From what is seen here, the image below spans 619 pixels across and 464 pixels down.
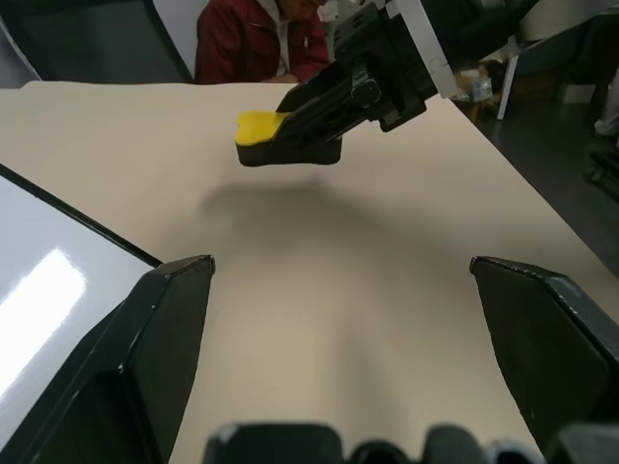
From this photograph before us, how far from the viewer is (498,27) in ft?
0.582

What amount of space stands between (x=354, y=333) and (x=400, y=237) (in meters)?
0.073

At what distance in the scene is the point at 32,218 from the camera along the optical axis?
14.1 cm

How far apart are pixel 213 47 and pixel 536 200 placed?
0.883 metres

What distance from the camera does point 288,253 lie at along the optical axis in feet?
0.675

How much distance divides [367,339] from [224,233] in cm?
10.4

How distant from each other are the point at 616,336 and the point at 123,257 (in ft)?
0.492

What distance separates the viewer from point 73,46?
800 millimetres

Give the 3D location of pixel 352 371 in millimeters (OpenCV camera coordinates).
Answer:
(16, 53, 148)

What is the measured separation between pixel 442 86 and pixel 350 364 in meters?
0.142

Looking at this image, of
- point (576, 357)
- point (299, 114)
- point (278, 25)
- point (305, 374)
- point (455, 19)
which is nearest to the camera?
point (576, 357)

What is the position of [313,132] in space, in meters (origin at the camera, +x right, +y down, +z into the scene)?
(0.003, -0.057, 0.222)

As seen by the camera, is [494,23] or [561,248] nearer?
[494,23]

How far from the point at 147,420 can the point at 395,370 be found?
4.17 inches

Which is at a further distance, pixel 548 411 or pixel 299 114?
pixel 299 114

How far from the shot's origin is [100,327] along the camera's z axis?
6.4cm

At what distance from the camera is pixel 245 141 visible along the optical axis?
9.19 inches

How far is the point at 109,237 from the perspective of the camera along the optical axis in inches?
5.98

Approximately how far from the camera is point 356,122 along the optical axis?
0.213 m

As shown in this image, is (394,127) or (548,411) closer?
(548,411)

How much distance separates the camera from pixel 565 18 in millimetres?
167

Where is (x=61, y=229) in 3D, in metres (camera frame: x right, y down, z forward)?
(-0.092, -0.001, 0.144)

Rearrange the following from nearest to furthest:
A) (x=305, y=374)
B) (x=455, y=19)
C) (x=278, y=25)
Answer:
(x=305, y=374) → (x=455, y=19) → (x=278, y=25)
